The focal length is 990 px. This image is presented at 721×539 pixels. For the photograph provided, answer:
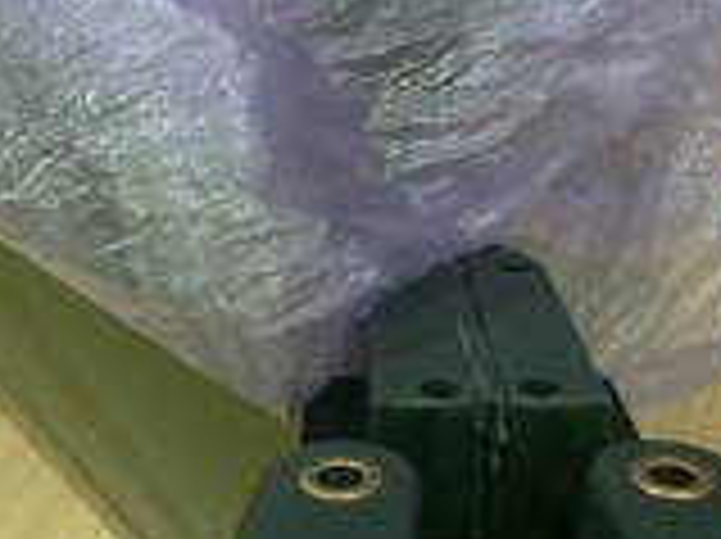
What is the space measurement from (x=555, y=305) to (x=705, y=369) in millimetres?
58

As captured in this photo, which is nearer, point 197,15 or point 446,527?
point 446,527

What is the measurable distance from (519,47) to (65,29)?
0.175 ft

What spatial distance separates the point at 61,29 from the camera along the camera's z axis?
10.8 cm

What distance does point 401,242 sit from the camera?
0.377ft

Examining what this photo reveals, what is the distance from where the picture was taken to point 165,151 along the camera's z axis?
4.12 inches

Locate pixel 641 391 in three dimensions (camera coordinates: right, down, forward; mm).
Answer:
(43, 19, 148)

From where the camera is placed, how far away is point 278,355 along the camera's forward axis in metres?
0.10

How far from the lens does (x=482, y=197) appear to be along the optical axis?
0.12 meters

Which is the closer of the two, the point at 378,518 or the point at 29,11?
the point at 378,518

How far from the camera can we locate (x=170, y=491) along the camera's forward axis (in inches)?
7.67

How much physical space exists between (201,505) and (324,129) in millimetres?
105

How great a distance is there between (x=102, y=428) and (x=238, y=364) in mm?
89

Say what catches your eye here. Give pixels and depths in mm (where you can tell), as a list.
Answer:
- bin wall [61,382]: 178 mm
- film [197,20]

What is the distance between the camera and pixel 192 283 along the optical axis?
0.341 ft

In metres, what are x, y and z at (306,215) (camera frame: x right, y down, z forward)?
(-0.006, -0.006, 0.108)

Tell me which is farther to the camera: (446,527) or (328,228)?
(328,228)

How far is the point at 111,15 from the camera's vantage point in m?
0.11
